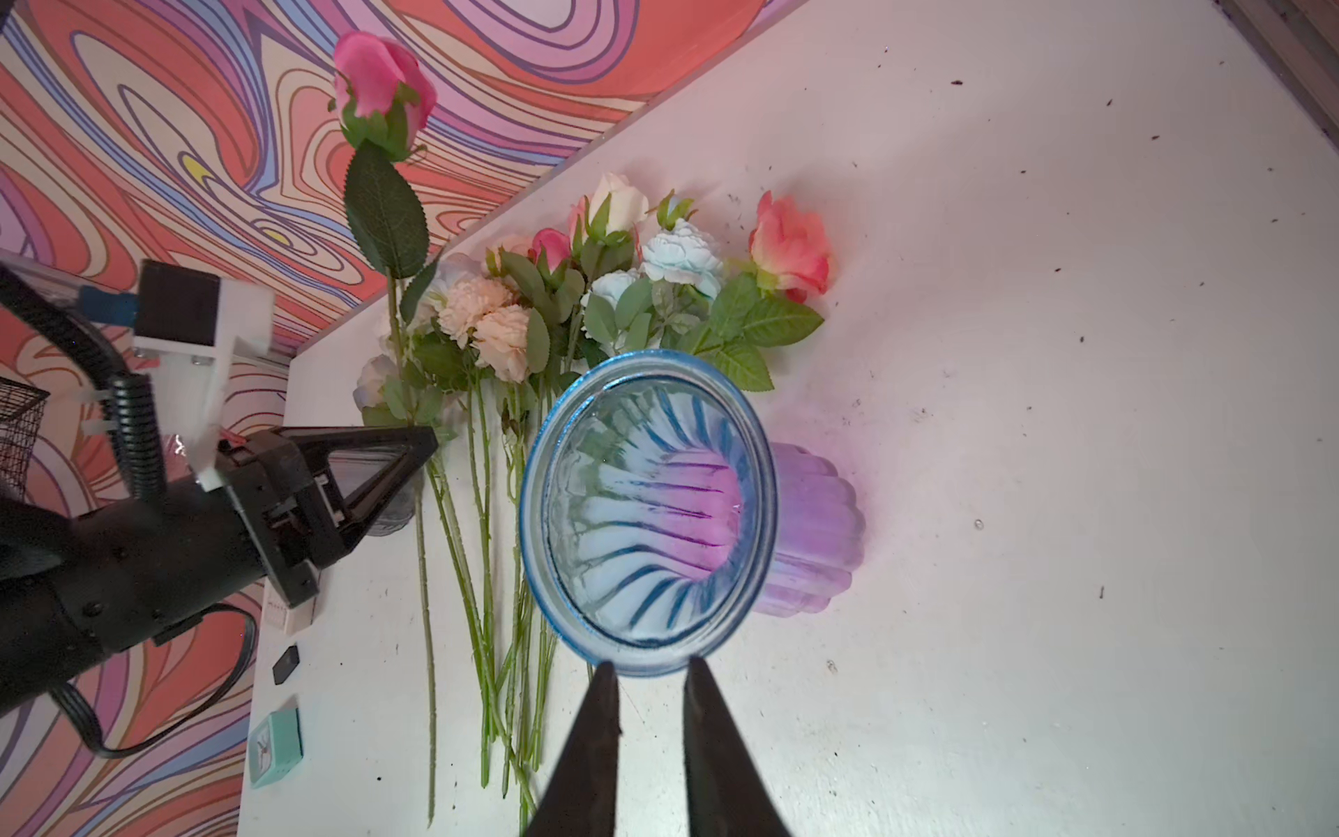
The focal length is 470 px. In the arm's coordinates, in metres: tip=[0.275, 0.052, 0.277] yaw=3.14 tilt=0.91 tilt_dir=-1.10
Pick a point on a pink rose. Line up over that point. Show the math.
Pink rose: at (788, 242)
Spot straight below the gripper: (724, 651)
Gap right in the image ≈ 0.005 m
Gap up in the image ≈ 0.229 m
Image right, in the arm's axes = (cos(yaw), sin(yaw)) = (cos(3.14), sin(3.14)) = (-1.000, 0.002)
Image up, in the arm's axes = (-sin(yaw), cos(yaw)) = (-0.002, -1.000)
Move = gap right × image right + gap up × image up = 0.005 × (-1.000, 0.002) + 0.229 × (-0.002, -1.000) = (-0.005, -0.229) m
New position = tip + move = (0.275, 0.052) + (-0.005, -0.229) = (0.270, -0.177) m
Distance to move = √((-0.005)² + (-0.229)²) = 0.229 m
Lined up before moving (within 0.02 m)? 0.229 ≥ 0.02, so no
